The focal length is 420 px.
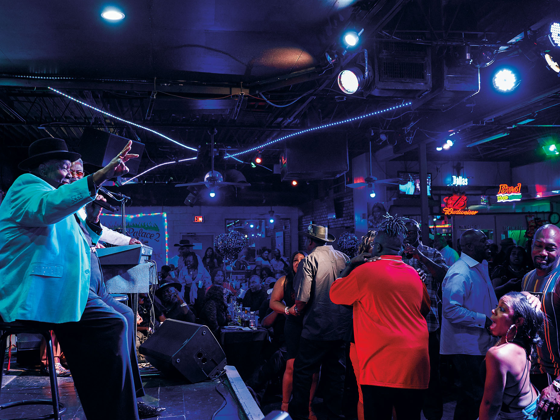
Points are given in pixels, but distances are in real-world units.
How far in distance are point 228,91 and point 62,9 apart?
2.64m

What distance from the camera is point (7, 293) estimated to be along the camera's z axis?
2.03 metres

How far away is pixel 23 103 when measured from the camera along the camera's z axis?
7.84 meters

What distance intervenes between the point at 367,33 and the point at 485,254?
271 cm

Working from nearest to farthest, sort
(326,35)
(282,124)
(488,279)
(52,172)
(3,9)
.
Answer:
1. (52,172)
2. (488,279)
3. (3,9)
4. (326,35)
5. (282,124)

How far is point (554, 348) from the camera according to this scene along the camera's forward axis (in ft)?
8.16

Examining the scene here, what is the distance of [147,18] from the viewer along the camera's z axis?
4.36 meters

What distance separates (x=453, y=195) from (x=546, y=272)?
11102mm

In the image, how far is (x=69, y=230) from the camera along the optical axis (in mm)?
2152

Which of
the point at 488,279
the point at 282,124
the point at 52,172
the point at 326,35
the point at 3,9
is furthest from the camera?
the point at 282,124

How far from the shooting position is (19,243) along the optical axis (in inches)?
80.6

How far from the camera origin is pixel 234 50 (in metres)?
5.22

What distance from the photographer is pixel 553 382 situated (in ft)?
7.08

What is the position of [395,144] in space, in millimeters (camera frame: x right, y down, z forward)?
(2677, -1530, 9982)

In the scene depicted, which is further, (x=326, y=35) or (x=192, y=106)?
(x=192, y=106)

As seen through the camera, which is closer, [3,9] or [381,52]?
[3,9]

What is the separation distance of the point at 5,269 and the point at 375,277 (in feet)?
6.61

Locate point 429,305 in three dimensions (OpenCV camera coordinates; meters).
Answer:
(1.06, 0.68, 3.07)

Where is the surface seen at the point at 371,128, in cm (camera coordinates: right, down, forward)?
(189, -169, 887)

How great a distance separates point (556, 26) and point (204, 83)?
4.42 metres

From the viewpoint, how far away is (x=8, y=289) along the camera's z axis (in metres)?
2.03

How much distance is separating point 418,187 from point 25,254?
11.4m

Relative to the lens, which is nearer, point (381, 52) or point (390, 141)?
point (381, 52)
